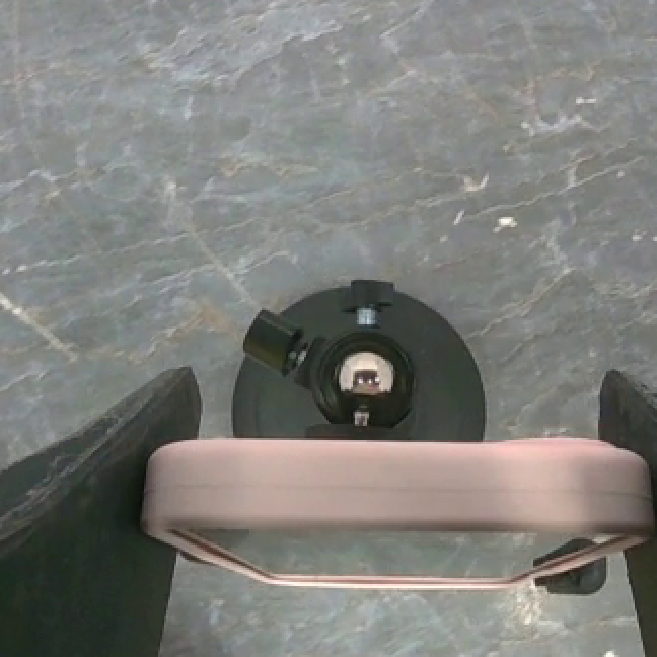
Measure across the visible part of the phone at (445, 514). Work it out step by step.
True span ~ 7.2 cm
Endpoints: (142, 514), (653, 514)
Span in the image = 653 - 142 = 511 px
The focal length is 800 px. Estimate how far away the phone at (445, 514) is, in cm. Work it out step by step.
Distance = focal length * true span / span in the image = 800 * 7.2 / 511 = 11.3 cm
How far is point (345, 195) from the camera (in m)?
0.38
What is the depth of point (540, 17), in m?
0.41
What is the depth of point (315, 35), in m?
0.40
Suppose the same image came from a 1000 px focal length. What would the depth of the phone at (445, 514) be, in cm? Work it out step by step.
Distance = focal length * true span / span in the image = 1000 * 7.2 / 511 = 14.1 cm
